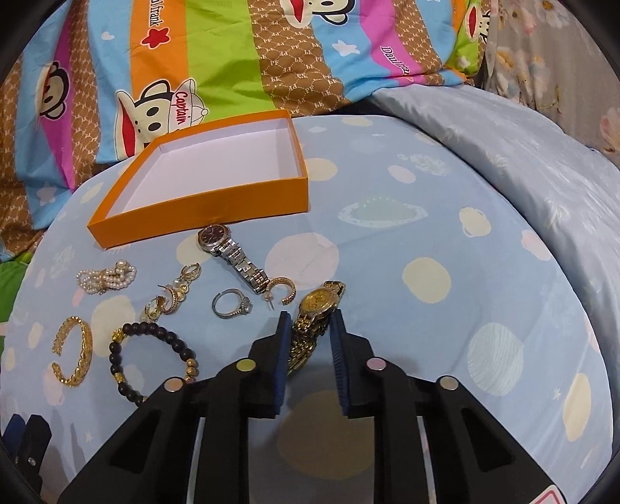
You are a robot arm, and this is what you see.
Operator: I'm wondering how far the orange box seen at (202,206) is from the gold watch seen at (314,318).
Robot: 12.1 cm
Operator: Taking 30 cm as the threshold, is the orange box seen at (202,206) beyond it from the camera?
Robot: no
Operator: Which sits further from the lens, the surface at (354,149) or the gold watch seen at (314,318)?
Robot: the surface at (354,149)
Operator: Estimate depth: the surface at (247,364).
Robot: 7.6 cm
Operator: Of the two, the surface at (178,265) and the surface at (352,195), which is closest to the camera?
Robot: the surface at (178,265)
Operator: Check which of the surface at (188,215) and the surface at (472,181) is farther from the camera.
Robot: the surface at (472,181)
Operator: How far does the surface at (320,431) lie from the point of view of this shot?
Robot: 9.2 cm
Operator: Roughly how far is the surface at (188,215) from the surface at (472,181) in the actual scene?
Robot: 29.5 cm
